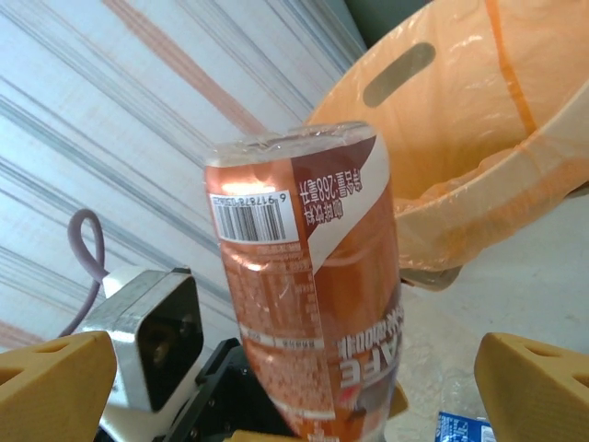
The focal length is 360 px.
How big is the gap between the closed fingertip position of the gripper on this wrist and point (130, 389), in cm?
7.9

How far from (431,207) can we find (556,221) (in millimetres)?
81

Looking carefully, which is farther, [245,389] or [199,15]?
[199,15]

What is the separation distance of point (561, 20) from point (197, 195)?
1.808ft

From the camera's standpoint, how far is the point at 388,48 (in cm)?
38.5

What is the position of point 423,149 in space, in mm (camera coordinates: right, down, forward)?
(164, -86, 450)

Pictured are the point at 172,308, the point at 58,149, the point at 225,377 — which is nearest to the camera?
the point at 172,308

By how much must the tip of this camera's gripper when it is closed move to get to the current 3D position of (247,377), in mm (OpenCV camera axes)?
(-23, 45, 87)

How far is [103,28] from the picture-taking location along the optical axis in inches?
21.15

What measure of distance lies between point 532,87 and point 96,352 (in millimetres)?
431

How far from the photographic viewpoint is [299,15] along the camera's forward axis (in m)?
0.671

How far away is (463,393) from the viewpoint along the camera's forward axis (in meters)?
0.412

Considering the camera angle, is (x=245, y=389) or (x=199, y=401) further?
(x=245, y=389)

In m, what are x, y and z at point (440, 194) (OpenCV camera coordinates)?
(0.082, -0.013, 0.201)

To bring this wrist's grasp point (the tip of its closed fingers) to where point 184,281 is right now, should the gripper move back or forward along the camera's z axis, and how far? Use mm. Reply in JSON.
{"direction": "forward", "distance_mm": 58}

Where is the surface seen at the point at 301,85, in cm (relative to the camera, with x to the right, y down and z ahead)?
(1.8, -26.0, 70.5)

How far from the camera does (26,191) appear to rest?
0.537 m

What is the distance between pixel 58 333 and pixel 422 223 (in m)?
0.638

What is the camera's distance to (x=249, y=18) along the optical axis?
0.633 meters

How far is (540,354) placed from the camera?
0.258 feet

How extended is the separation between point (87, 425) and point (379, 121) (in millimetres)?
406

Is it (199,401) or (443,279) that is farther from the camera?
(443,279)

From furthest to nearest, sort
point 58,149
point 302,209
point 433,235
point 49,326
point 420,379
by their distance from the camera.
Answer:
point 49,326, point 58,149, point 420,379, point 433,235, point 302,209

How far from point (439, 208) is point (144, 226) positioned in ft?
1.795

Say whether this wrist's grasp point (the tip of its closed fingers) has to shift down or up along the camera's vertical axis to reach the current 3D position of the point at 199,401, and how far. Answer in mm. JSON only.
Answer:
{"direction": "down", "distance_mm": 49}

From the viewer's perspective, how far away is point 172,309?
0.145 metres

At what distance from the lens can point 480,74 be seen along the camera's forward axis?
0.380 metres
